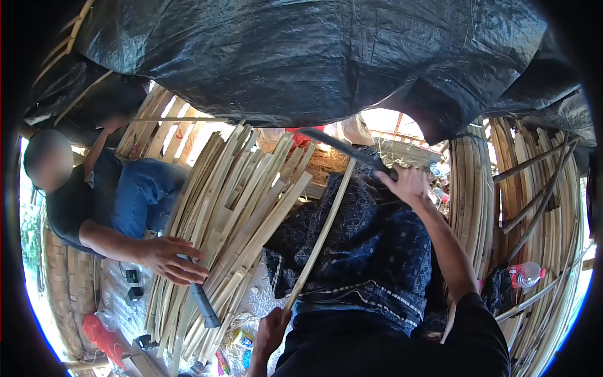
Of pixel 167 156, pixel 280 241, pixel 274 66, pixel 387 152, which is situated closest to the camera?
pixel 274 66

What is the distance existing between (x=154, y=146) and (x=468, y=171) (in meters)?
1.273

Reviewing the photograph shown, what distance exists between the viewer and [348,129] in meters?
0.977

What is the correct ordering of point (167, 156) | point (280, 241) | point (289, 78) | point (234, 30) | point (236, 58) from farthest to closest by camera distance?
point (167, 156)
point (280, 241)
point (289, 78)
point (236, 58)
point (234, 30)

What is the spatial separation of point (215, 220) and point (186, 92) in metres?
0.477

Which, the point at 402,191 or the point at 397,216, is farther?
the point at 397,216

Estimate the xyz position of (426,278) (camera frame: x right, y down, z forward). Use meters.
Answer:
(0.349, 0.243, 0.444)

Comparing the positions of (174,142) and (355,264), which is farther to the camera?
(174,142)

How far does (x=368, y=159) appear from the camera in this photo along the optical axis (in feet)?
1.577

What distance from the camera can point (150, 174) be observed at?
51.5 cm

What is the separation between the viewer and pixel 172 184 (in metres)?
0.689

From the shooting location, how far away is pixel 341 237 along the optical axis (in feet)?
1.634

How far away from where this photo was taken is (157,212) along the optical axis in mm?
697

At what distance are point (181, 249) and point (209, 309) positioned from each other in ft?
1.232

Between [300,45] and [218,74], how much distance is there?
250 millimetres

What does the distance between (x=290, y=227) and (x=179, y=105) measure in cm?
83.1

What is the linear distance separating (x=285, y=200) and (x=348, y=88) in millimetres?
410

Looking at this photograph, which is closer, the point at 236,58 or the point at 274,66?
the point at 236,58

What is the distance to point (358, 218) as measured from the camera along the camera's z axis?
530 millimetres

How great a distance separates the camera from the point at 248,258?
1.918 ft

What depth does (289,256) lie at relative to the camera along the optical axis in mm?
590

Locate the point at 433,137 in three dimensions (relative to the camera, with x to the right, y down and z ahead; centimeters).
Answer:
(53.4, -24.1, 65.7)

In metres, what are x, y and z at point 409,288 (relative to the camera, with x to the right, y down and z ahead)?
(0.272, 0.249, 0.415)
